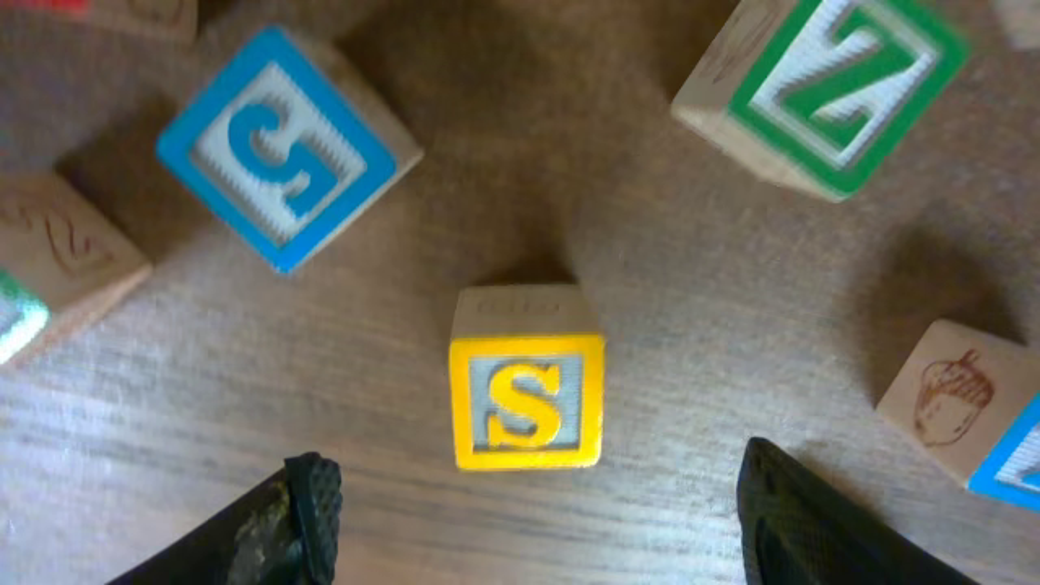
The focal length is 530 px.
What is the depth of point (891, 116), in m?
0.087
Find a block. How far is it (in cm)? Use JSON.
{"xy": [286, 145], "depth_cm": 8.8}
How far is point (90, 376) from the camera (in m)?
0.135
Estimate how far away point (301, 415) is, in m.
0.140
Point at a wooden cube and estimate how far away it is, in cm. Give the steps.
Location: (962, 397)
Endpoints: (952, 476), (998, 339)
Apparent size = √((998 − 952)² + (476 − 339)²) = 145 px
Real size ≈ 3.3 cm
Depth = focal length × real size ÷ apparent size = 530 × 3.3 ÷ 145 = 12.1 cm
